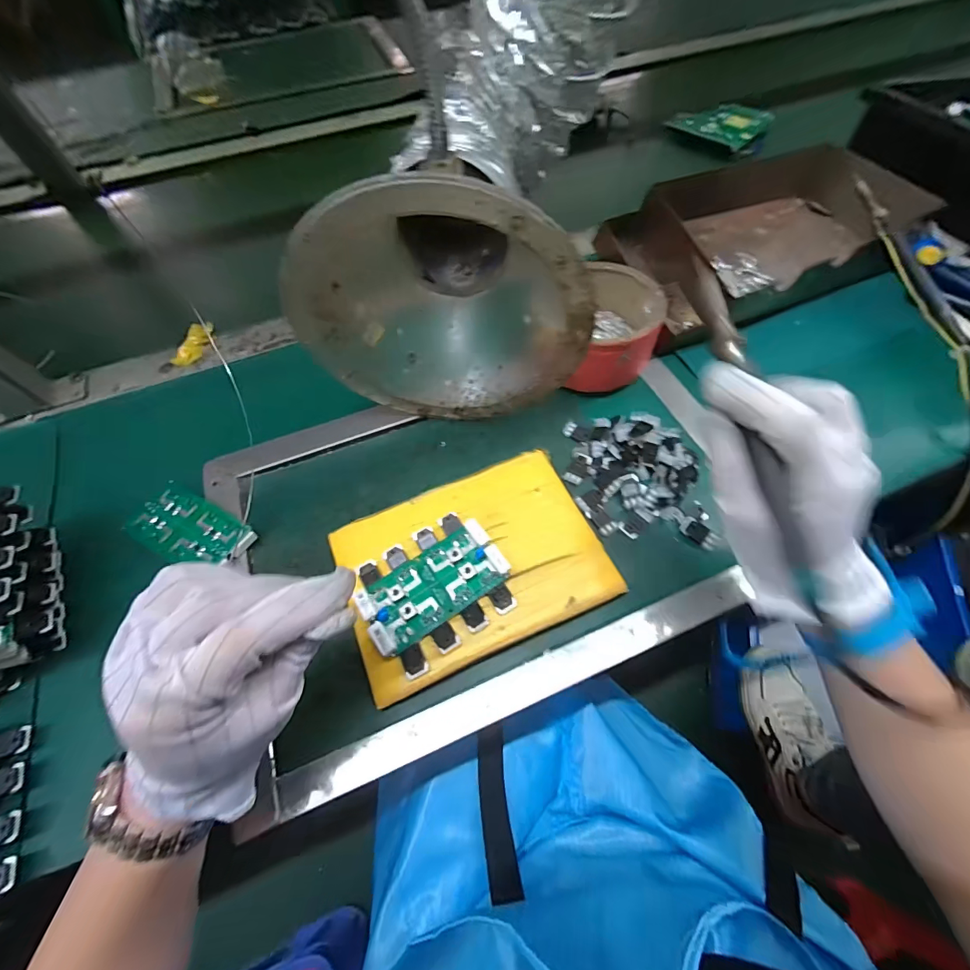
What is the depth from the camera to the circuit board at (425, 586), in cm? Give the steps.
Opposite edges: (369, 637), (495, 545)
Actual span parallel to the image plane ≈ 11.6 cm
Span in the image = √((495 - 369)² + (637 - 545)²) = 156 px
Focal length ≈ 420 px
Depth = focal length · actual span / span in the image = 420 · 11.6 / 156 = 31.2 cm
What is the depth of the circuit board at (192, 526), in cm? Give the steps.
Opposite edges: (145, 503), (238, 559)
Actual span parallel to the image plane ≈ 9.1 cm
Span in the image = √((238 - 145)² + (559 - 503)²) = 109 px
Depth = focal length · actual span / span in the image = 420 · 9.1 / 109 = 35.1 cm
